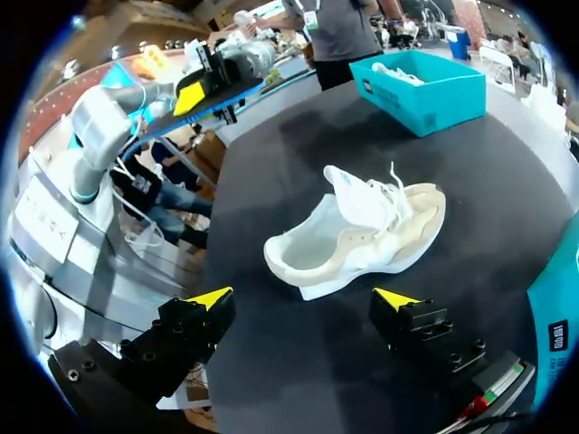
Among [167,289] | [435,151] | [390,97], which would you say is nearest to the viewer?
[435,151]

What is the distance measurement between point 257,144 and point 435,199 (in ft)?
2.20

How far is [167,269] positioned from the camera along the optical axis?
966mm

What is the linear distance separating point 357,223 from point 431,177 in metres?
0.25

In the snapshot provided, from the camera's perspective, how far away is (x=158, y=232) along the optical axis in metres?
1.02

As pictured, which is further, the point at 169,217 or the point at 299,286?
the point at 169,217

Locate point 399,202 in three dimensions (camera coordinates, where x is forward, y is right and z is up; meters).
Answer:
(0.217, 0.122, 0.026)

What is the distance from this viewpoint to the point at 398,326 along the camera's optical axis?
7.1cm

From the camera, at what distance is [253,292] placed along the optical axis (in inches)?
14.02

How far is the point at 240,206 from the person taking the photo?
1.725 feet

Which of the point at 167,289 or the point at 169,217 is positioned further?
the point at 169,217

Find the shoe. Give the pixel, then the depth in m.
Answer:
[353,231], 0.211 m

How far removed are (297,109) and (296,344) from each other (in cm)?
84.3

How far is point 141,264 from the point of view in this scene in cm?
53.7

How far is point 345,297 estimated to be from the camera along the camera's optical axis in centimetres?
27.8

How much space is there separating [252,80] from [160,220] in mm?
1243

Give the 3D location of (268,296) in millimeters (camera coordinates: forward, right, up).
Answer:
(339, -65, -140)

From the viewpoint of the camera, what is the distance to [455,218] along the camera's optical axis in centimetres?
25.2
